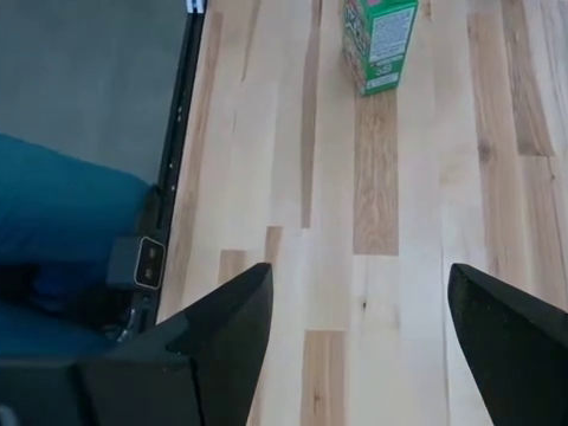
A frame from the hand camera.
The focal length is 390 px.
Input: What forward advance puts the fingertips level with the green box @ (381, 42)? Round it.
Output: 29 cm
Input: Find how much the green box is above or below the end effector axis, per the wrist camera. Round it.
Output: 8 cm up
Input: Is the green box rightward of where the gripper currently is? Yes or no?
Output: Yes
